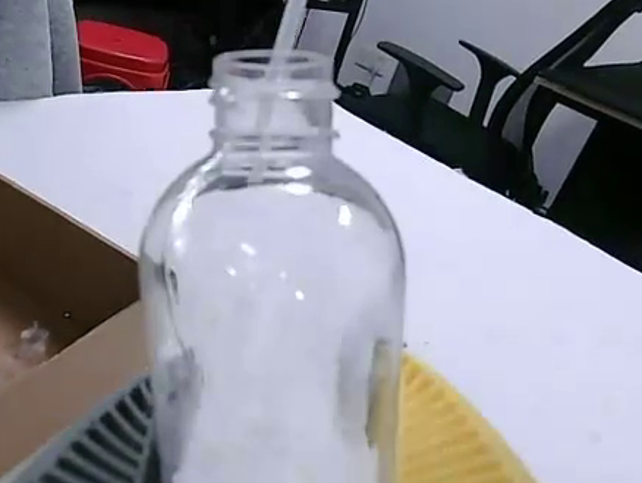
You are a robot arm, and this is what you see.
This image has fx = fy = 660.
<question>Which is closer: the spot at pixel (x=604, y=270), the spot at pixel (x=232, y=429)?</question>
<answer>spot at pixel (x=232, y=429)</answer>
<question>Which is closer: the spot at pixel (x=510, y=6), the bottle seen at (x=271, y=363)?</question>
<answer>bottle seen at (x=271, y=363)</answer>
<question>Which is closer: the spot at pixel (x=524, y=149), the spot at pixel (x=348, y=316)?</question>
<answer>spot at pixel (x=348, y=316)</answer>
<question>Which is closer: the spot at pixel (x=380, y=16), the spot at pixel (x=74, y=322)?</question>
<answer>spot at pixel (x=74, y=322)</answer>
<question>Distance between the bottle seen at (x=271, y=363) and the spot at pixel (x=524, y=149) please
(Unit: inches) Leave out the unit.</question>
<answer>59.2</answer>
